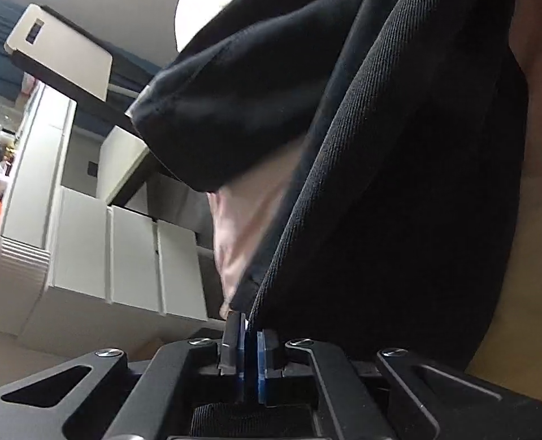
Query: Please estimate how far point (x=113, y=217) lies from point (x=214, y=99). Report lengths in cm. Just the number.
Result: 94.3
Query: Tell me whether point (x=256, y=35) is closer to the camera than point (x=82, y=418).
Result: no
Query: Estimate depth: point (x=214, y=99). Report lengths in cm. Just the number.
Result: 33.4
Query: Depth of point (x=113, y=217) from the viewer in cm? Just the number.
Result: 117.8
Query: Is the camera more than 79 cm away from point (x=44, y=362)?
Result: yes
